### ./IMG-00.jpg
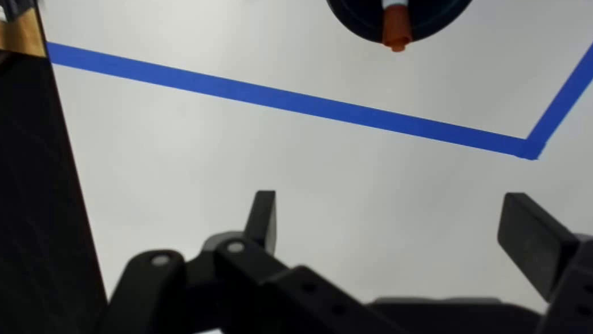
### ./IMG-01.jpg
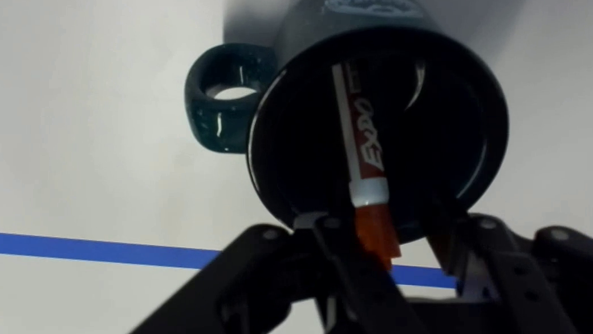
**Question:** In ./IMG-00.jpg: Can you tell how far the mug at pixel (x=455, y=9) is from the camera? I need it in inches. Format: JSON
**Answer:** {"answer_in": 10.4}

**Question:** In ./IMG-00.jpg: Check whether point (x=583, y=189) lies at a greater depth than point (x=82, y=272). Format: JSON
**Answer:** {"answer": false}

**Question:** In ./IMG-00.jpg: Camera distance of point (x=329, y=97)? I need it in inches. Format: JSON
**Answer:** {"answer_in": 16.8}

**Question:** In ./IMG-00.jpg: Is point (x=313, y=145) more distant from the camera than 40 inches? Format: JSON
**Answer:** {"answer": false}

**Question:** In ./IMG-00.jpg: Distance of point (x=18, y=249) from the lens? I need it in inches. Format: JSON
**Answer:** {"answer_in": 84.0}

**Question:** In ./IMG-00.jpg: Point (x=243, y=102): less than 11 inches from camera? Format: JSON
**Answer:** {"answer": false}

